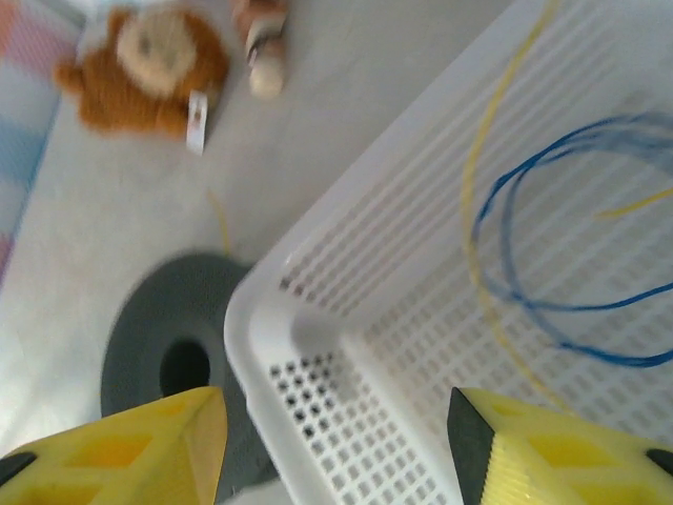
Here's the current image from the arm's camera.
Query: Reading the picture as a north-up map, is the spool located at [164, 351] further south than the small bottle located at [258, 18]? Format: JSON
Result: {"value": "yes"}
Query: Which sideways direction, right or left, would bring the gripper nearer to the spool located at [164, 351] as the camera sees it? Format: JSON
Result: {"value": "left"}
